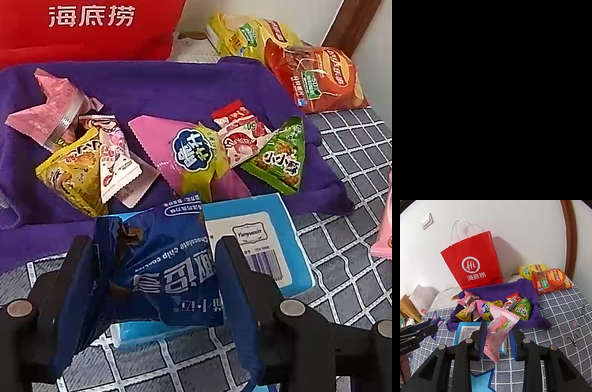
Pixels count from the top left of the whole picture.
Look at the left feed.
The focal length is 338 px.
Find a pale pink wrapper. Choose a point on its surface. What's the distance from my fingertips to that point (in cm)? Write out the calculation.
Where the fingertips would meet: pixel (154, 247), depth ≈ 13.1 cm
Pale pink wrapper: pixel (50, 112), depth ≈ 29.1 cm
Forward = object depth - fingertip depth = 29.1 - 13.1 = 16.0 cm
Right of the fingertips ≈ -9.2 cm
Down from the fingertips ≈ -7.6 cm
Straight-line distance = √(forward² + right² + down²) = √(16.0² + (-9.2)² + (-7.6)²) = 20.0 cm
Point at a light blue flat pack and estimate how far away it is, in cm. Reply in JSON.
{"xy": [265, 244], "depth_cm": 24.2}
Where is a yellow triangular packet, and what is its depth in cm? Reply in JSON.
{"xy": [73, 172], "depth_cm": 25.6}
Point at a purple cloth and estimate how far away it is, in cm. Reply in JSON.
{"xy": [171, 90], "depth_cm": 40.8}
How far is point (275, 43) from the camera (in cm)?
48.8
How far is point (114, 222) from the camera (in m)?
0.124
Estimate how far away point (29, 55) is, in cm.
35.7
